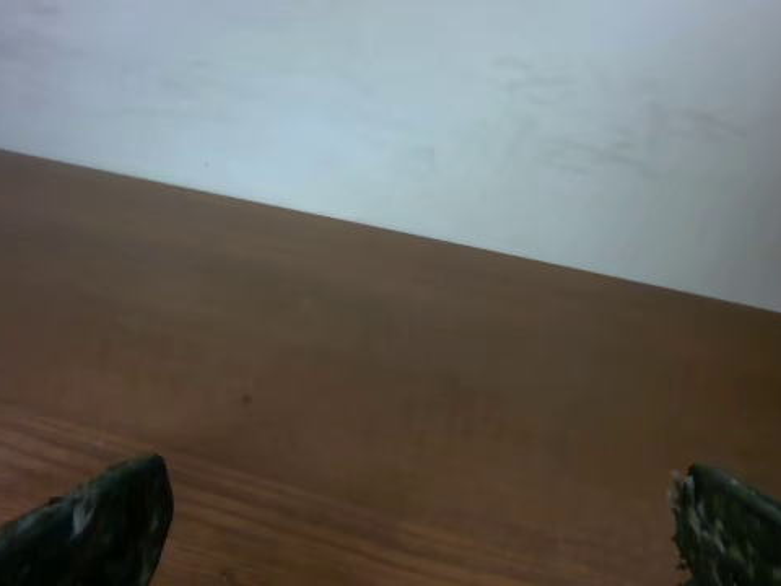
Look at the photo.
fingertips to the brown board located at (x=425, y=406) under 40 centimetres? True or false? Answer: True.
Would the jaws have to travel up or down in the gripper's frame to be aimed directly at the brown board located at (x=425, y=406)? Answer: Down.
